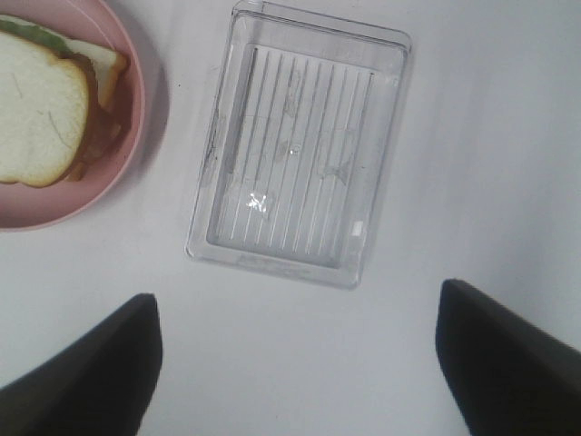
Checking the spot at (340, 123) against the sandwich at (41, 109), the one with less depth is the sandwich at (41, 109).
The range from the camera to the spot at (566, 106) is three hundred eighty-five millimetres.
The spot at (472, 234) is at a depth of three hundred eighty-seven millimetres.
